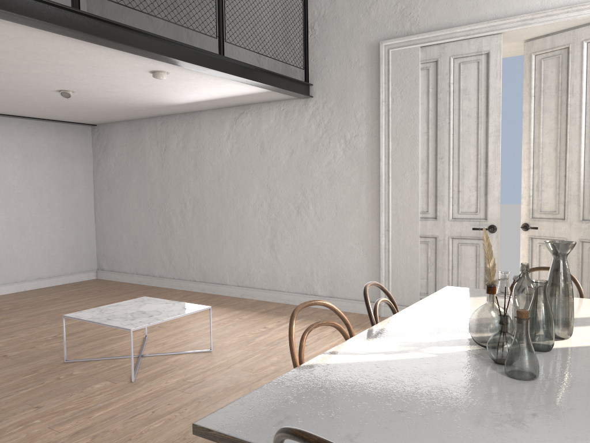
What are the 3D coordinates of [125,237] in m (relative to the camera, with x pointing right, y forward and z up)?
(-2.61, 7.88, -0.19)

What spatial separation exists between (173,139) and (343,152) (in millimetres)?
2700

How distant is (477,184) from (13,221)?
616 centimetres

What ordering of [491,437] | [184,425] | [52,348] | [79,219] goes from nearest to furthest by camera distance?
[491,437] < [184,425] < [52,348] < [79,219]

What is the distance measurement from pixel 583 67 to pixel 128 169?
19.9 feet

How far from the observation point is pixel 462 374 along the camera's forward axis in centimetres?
165

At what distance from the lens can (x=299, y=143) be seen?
604 centimetres

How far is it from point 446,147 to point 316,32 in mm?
2034

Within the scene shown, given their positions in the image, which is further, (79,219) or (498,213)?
(79,219)

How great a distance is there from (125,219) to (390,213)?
4.36 meters

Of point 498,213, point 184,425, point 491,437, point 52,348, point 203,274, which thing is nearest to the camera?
point 491,437

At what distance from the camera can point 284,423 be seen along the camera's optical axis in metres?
1.32

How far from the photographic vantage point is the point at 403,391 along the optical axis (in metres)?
1.52

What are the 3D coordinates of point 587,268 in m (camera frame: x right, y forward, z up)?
(2.66, 4.64, -0.39)

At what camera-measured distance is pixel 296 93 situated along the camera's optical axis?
5643 mm

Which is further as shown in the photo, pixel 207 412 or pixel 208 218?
pixel 208 218

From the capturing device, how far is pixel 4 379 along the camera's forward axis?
3.82m

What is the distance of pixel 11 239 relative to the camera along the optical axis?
717cm

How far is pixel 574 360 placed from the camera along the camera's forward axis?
1.77 m

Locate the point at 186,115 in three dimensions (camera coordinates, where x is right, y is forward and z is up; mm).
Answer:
(-1491, 7016, 1520)

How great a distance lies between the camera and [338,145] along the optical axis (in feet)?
18.9

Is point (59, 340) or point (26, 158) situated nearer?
point (59, 340)

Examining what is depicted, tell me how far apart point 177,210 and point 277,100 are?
2228mm
